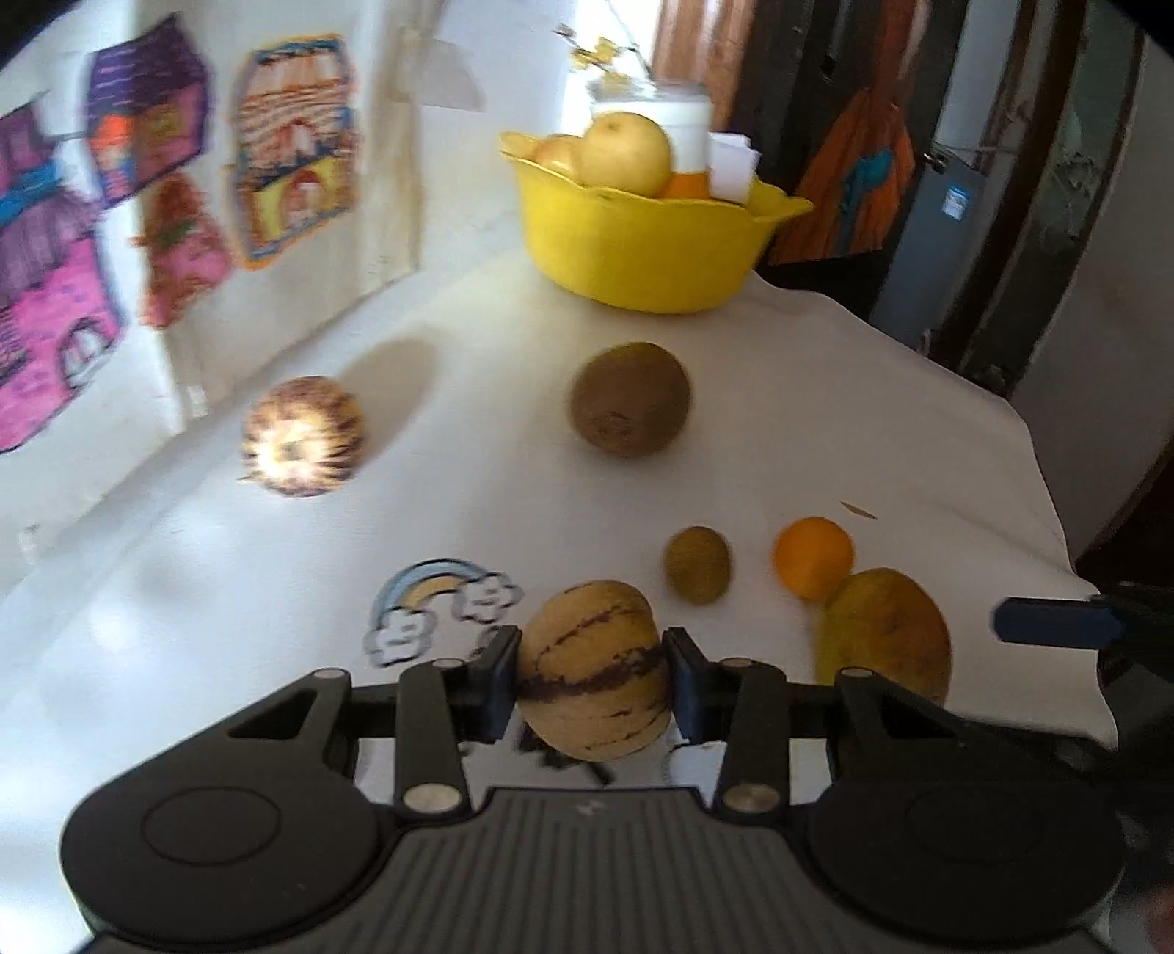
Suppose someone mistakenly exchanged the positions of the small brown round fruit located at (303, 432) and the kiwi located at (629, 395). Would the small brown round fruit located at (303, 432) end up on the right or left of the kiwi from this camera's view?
right
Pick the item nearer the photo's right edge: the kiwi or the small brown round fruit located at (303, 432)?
the kiwi
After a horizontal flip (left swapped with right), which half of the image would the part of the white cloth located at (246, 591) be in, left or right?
right
